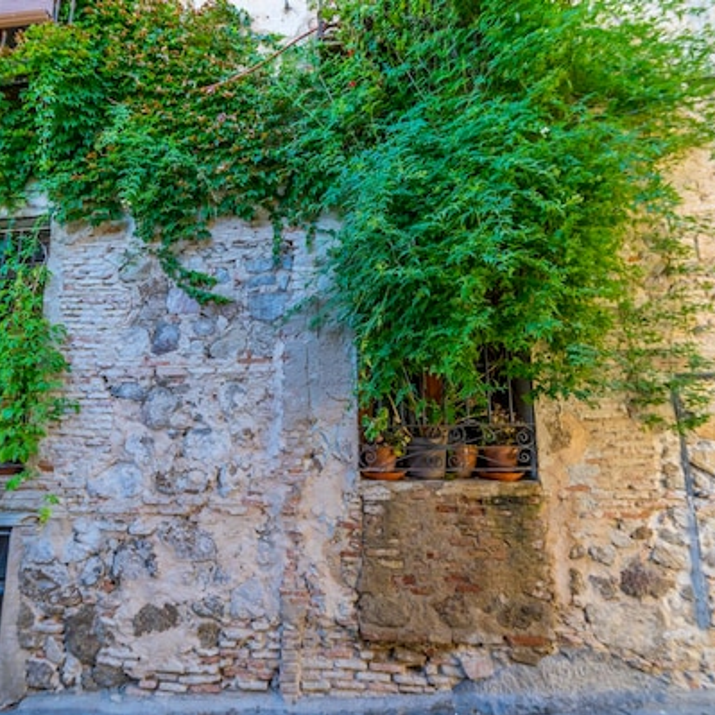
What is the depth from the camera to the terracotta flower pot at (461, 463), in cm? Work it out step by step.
Edges: (463, 443), (463, 478)
Physical size across the line of sight ≈ 22.5 cm
Size in pixels = 478 - 443 = 35 px
Focal length ≈ 470 px
Distance from the camera = focal length × physical size / size in pixels = 470 × 22.5 / 35 = 302.1 cm
